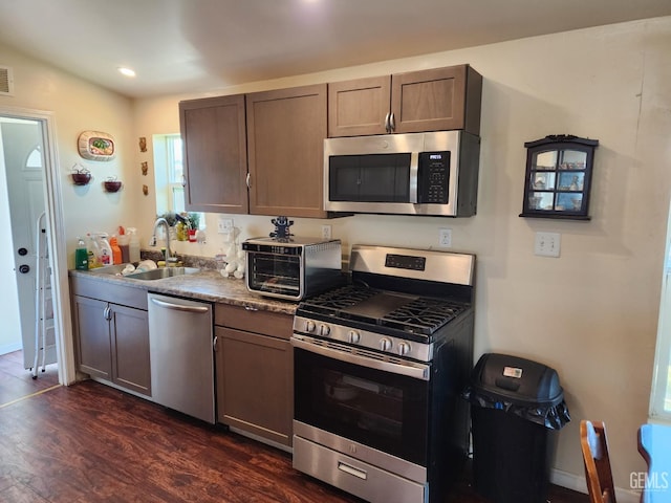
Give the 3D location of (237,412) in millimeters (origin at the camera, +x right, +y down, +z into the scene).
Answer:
(-587, 963, 2535)

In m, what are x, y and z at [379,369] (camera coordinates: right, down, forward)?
(0.19, 0.53, 1.89)

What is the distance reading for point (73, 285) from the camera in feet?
10.6

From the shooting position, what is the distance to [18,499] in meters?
2.07

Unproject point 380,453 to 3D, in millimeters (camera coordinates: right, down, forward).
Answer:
(205, 930, 1952)

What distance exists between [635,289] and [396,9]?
1.68 metres

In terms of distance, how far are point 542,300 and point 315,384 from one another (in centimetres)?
123

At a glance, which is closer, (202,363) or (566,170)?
(566,170)

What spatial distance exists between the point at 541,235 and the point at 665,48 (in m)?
0.92

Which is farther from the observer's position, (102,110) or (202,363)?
(102,110)

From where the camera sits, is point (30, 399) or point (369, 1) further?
point (30, 399)

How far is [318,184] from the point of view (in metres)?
2.41

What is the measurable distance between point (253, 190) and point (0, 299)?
2.96 meters

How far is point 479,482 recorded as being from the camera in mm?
2039

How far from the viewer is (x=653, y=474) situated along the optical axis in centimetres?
112

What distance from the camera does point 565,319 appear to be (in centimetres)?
210

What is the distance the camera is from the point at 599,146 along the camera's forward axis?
194 centimetres

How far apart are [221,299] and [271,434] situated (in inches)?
32.4

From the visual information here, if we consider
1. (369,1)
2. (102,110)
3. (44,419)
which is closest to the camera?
(369,1)

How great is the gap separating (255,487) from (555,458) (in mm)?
1551

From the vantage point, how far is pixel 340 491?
2.15 metres

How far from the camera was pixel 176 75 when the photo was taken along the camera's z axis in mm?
3002

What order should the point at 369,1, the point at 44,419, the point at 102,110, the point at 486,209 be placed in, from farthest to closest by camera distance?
1. the point at 102,110
2. the point at 44,419
3. the point at 486,209
4. the point at 369,1
